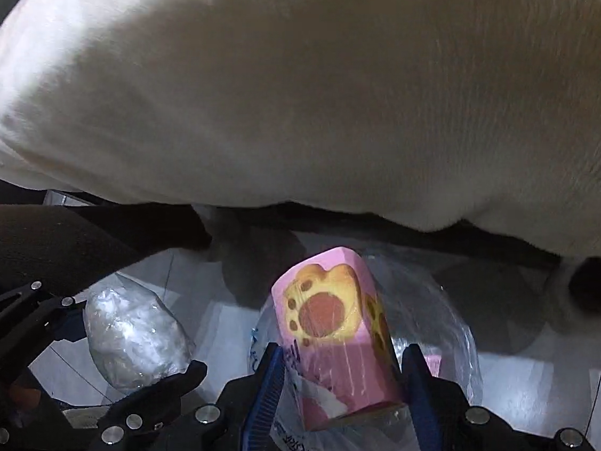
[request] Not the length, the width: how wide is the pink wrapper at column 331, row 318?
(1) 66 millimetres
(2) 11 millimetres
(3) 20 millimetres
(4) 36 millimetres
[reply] (4)
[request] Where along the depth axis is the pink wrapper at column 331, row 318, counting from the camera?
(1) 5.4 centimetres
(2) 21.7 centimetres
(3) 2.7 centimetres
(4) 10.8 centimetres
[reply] (4)
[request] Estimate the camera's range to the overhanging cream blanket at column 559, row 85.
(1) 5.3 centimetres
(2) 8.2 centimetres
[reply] (1)
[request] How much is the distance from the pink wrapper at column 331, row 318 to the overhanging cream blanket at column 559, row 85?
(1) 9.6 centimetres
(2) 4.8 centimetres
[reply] (1)
